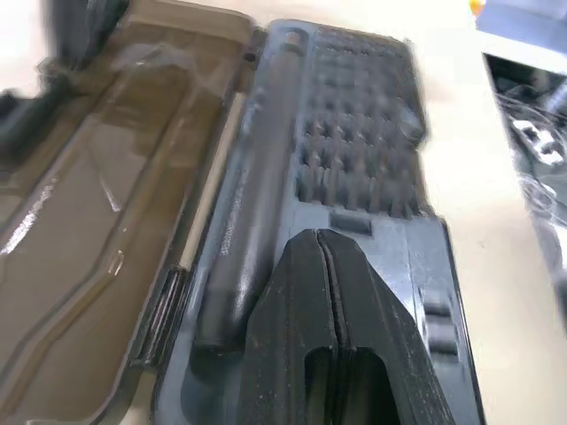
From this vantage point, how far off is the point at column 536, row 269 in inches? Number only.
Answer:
5.1
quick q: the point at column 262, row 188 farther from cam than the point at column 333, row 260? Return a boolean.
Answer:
True
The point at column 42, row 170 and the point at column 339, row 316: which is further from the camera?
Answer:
point at column 42, row 170
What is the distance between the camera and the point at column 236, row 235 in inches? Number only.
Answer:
3.7
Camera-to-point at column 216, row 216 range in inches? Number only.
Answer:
3.9
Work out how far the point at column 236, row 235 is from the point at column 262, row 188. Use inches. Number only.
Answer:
0.8
